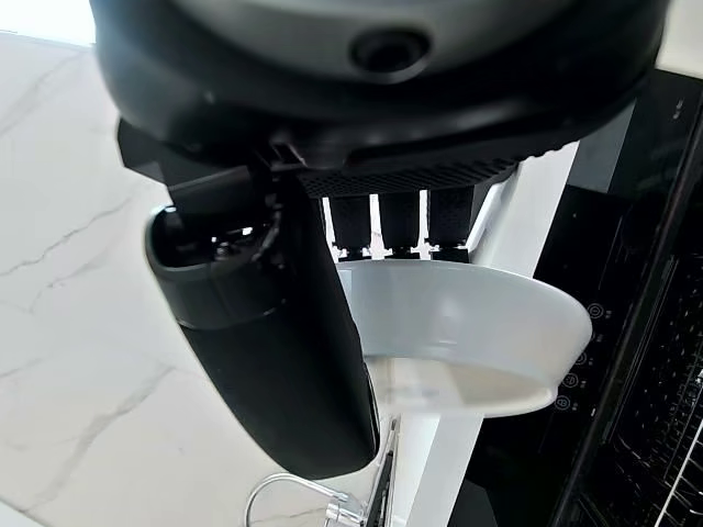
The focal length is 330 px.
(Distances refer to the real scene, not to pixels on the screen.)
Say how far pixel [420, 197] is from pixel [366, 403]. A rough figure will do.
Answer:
Just about 0.09 meters.
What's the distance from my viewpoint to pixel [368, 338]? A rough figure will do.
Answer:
Maybe 0.12 meters.
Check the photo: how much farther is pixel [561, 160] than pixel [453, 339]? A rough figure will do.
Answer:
About 0.16 meters.
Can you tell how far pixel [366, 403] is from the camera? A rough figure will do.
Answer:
That's 0.08 meters.
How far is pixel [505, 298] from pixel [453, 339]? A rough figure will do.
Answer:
approx 0.03 meters
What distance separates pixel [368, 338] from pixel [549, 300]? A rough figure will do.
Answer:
0.08 meters or so.
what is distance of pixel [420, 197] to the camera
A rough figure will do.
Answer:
About 0.14 meters from the camera.
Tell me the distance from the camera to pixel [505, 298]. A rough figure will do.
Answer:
Maybe 0.13 meters.
